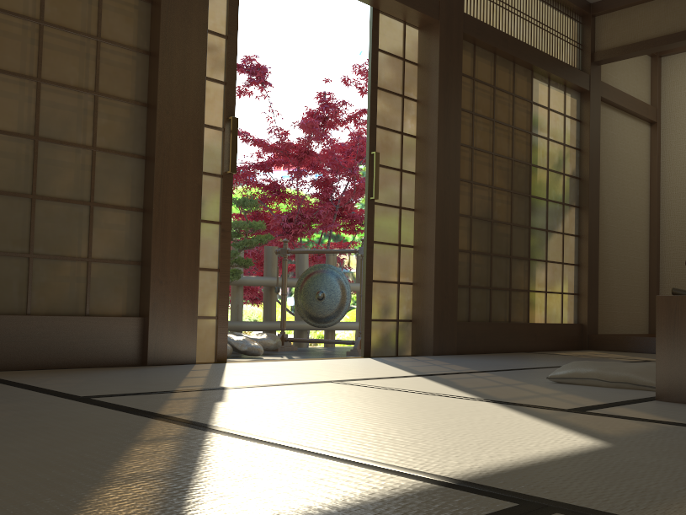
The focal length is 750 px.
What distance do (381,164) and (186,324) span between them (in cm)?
186

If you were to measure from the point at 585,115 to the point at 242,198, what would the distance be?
302 cm

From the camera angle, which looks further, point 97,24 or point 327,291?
point 327,291

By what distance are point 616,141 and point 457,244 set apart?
272 centimetres

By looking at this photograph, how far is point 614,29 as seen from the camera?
637 centimetres

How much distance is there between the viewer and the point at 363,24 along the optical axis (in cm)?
1208

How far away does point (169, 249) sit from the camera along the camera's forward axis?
11.6 ft

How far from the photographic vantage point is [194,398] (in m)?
2.23

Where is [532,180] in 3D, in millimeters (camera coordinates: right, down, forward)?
(1504, -608, 5902)

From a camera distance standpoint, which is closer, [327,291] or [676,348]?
[676,348]

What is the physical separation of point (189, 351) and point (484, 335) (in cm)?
246

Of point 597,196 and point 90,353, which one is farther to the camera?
point 597,196

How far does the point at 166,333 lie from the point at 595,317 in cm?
414

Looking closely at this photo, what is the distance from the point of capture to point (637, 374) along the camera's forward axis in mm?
2824

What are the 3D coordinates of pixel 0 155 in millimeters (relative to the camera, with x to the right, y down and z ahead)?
(-1407, -417, 3130)

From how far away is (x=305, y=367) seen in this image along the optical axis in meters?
3.57

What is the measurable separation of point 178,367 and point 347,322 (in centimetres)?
476

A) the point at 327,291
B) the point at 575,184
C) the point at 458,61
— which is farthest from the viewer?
the point at 327,291

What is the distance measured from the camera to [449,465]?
1311 mm

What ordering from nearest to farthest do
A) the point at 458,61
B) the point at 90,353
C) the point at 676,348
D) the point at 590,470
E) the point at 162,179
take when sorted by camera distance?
1. the point at 590,470
2. the point at 676,348
3. the point at 90,353
4. the point at 162,179
5. the point at 458,61

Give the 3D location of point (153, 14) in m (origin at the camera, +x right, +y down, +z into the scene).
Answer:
(-0.90, -1.15, 3.61)

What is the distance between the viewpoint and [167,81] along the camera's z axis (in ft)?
11.7

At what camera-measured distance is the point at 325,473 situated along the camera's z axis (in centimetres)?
123
